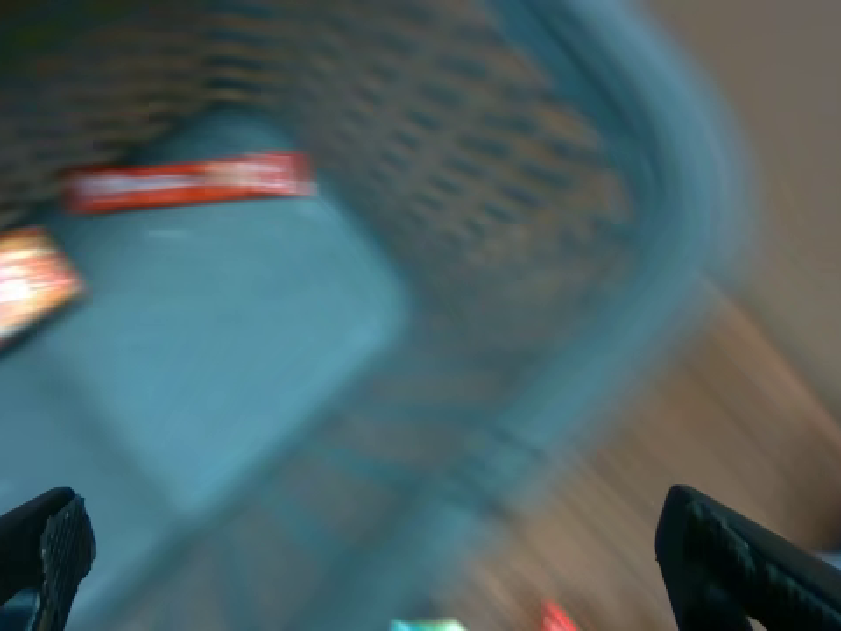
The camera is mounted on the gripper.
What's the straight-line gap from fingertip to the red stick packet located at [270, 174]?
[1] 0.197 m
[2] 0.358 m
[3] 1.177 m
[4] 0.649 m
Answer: [2]
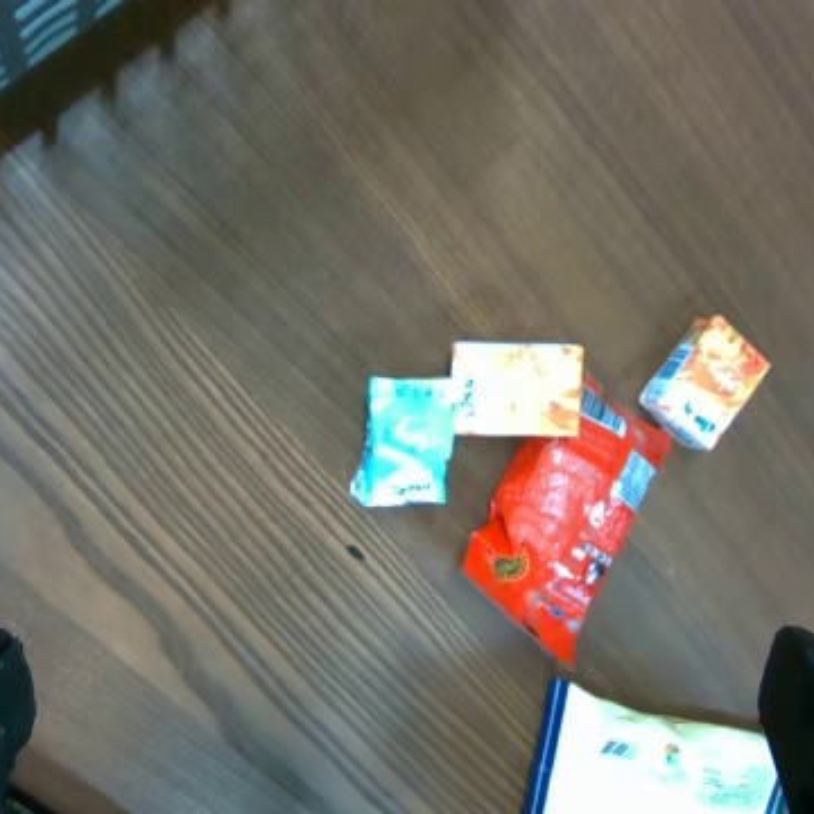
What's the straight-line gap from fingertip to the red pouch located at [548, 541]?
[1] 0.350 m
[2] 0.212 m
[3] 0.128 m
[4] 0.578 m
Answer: [1]
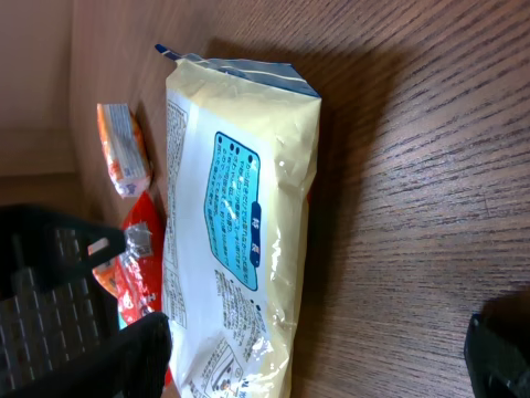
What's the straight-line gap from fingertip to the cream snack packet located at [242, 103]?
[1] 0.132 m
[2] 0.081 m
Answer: [2]
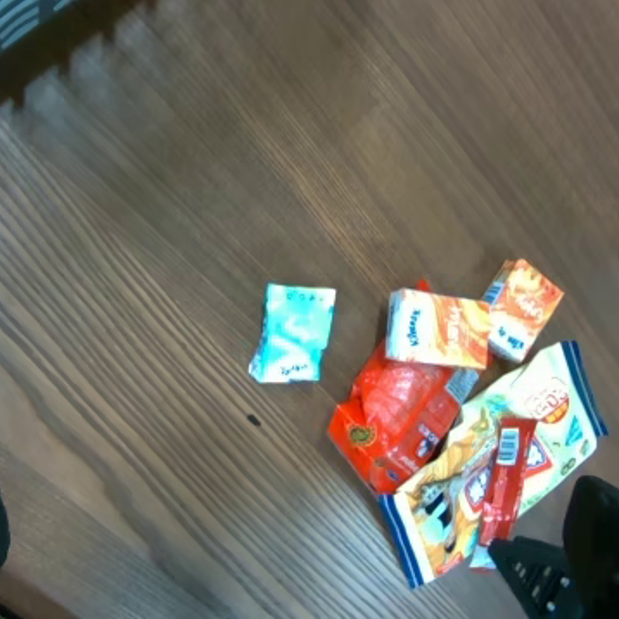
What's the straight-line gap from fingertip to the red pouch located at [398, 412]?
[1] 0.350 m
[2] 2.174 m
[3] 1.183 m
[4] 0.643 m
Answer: [1]
